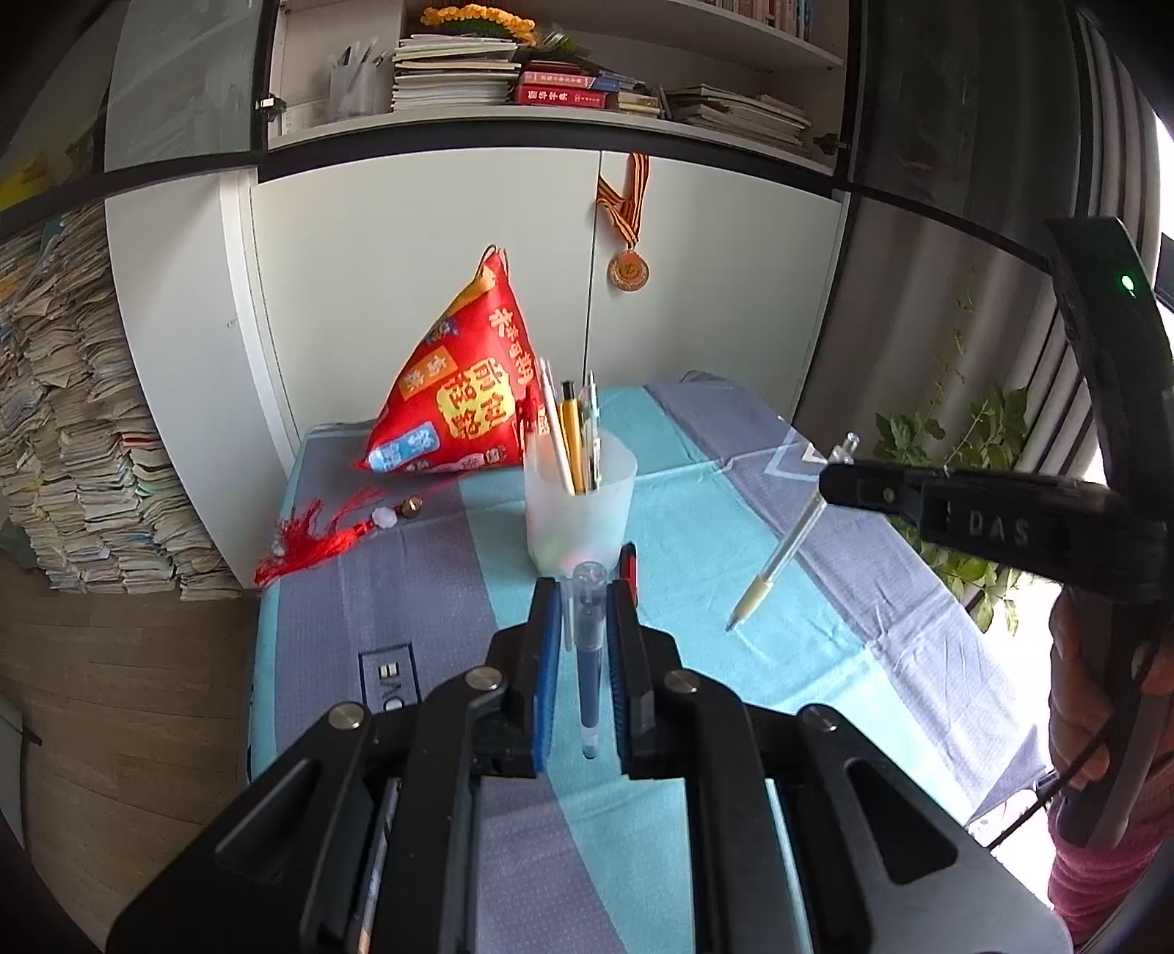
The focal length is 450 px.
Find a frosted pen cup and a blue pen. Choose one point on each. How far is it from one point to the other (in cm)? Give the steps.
Frosted pen cup: at (569, 528), depth: about 28.6 cm
Blue pen: at (588, 581), depth: about 11.7 cm
Difference across the image: about 1.4 cm
Depth difference = 28.6 - 11.7 = 16.9 cm
Distance = sqrt(difference across the image^2 + depth difference^2) = sqrt(1.4^2 + 16.9^2) = 17.0 cm
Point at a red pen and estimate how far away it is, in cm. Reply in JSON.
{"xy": [629, 548], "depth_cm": 34.5}
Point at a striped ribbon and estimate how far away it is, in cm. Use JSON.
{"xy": [625, 210], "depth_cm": 59.8}
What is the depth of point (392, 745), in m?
0.06
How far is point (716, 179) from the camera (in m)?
0.60
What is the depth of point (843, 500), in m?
0.16
